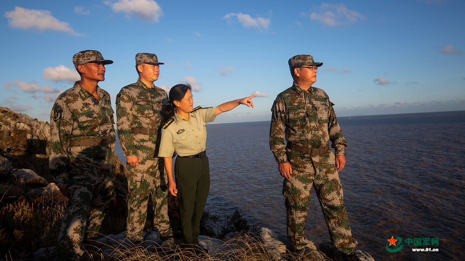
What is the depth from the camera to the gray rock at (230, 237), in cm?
530.1
